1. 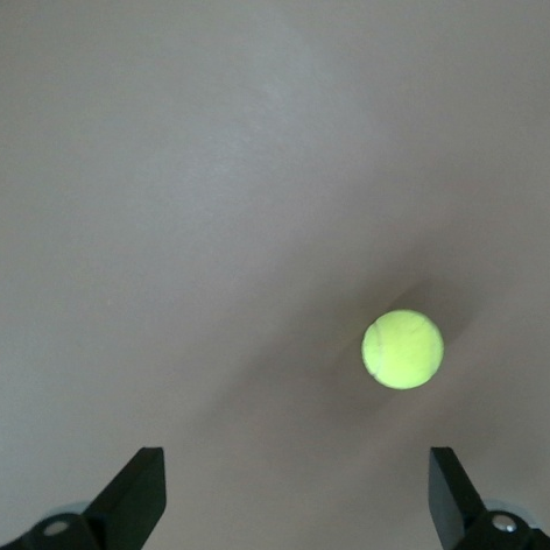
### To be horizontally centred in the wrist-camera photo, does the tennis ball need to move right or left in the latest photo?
left

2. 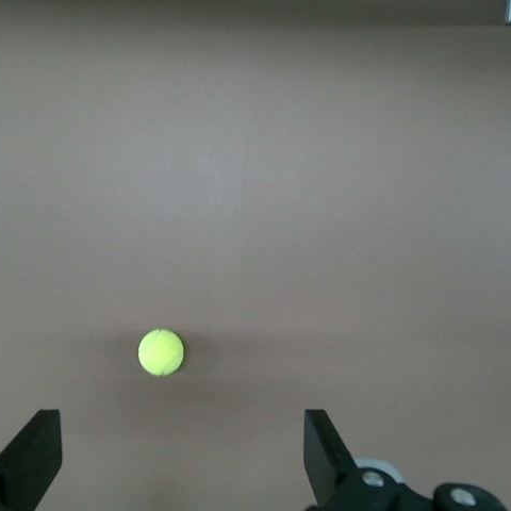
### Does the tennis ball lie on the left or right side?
left

